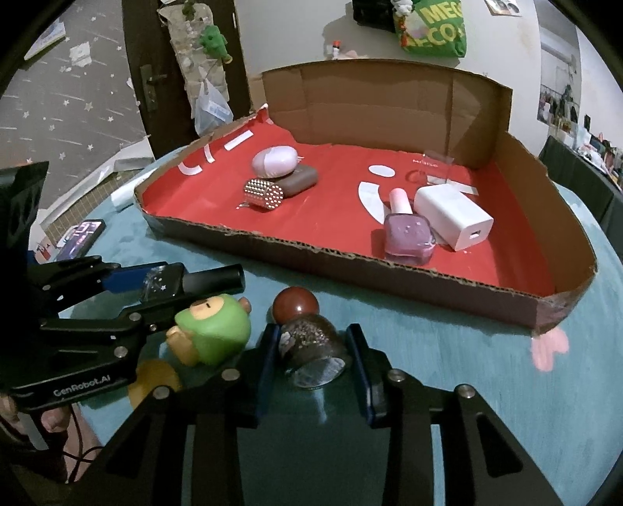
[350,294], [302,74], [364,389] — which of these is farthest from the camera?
[302,74]

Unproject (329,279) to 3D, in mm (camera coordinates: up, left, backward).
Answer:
(-6, -12, -156)

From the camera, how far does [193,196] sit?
0.230 m

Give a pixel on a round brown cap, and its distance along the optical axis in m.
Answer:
(294, 306), 0.117 m

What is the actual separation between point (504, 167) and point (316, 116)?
26.9 centimetres

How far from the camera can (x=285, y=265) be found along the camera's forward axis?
0.522 ft

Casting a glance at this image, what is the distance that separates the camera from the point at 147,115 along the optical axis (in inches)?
27.85

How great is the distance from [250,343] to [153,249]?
0.160 m

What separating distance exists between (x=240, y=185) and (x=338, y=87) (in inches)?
7.77

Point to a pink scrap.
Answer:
(549, 346)

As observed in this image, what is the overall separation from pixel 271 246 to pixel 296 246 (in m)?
0.020

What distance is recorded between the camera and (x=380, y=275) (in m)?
0.121

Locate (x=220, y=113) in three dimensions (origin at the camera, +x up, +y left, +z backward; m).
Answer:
(0.794, 0.465, -0.952)

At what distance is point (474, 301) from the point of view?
0.353 ft

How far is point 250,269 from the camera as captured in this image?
171 mm

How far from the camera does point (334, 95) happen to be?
0.270 m

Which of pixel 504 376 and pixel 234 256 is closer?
pixel 504 376

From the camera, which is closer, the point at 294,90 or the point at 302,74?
the point at 302,74

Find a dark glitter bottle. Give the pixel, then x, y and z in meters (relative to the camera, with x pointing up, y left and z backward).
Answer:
[311, 343], at (-0.031, 0.000, -0.097)

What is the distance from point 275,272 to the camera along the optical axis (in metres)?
0.167
